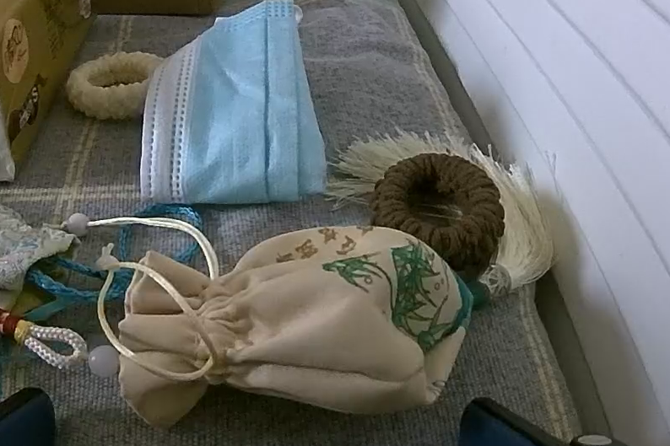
If the photo is revealed on screen with a downward wipe, which of the beige drawstring pouch or the blue face mask shows up first?
Options: the beige drawstring pouch | the blue face mask
the blue face mask
Suppose a leash fixed at the camera lets a toy go as far as the blue face mask at most. Could the toy get to the beige drawstring pouch?
Options: yes | no
yes
A helper must lay a rope straight from the camera to one object. Which requires the longest rope, the beige drawstring pouch or the blue face mask?
Options: the beige drawstring pouch | the blue face mask
the blue face mask
